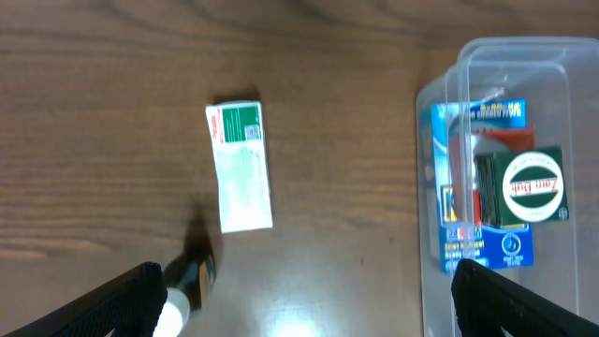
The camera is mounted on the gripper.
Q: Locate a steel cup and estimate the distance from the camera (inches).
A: not in the image
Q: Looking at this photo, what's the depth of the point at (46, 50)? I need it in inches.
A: 11.9
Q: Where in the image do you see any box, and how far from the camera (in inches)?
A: (241, 168), 11.3 inches
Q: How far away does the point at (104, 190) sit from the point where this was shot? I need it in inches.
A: 12.0
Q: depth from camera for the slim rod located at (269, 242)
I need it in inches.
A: not in frame
